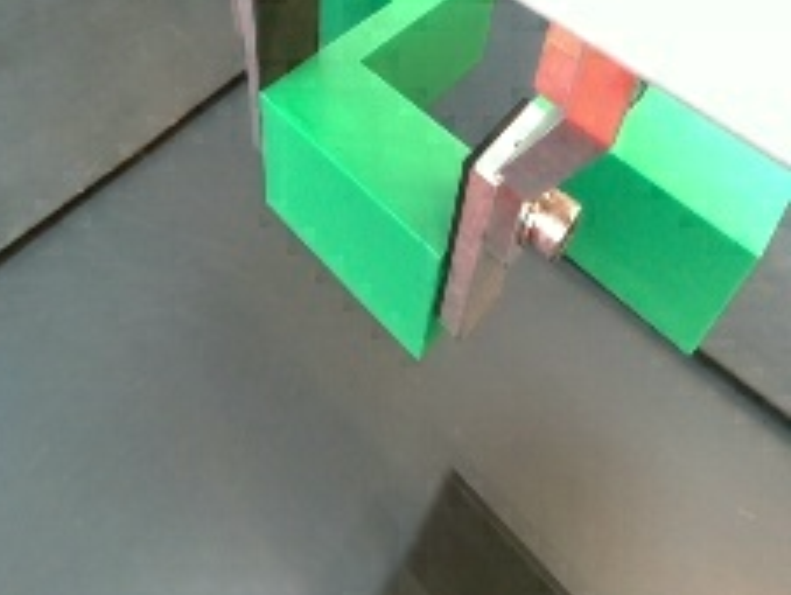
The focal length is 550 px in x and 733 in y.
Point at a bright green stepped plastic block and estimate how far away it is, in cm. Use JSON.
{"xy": [358, 162], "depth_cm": 14.1}
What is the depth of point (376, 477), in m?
0.269
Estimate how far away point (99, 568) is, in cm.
25.2
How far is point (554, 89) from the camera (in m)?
0.100
